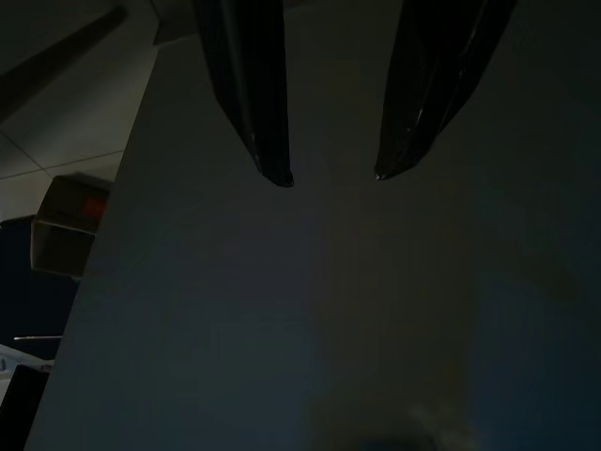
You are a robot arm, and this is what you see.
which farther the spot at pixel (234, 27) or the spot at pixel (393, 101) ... spot at pixel (393, 101)
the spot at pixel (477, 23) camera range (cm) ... 6.4
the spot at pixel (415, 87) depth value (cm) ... 7.8
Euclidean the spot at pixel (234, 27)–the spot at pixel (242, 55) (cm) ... 0.5
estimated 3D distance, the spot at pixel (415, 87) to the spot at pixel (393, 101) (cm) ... 1.4
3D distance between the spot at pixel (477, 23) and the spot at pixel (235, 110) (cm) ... 4.6
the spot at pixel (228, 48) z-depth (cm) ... 6.6
